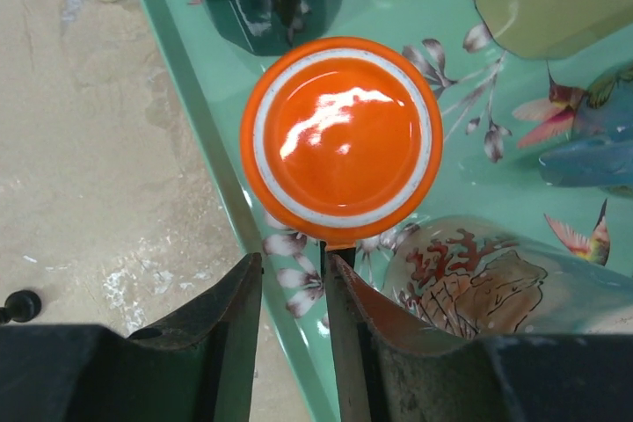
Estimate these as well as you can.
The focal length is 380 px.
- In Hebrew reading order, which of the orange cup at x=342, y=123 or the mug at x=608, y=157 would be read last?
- The orange cup.
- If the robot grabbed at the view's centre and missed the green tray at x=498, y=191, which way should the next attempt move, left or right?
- Right.
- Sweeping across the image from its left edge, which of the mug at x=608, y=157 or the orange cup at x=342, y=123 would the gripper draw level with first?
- The orange cup.
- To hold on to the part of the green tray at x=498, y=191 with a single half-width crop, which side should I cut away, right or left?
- Left.
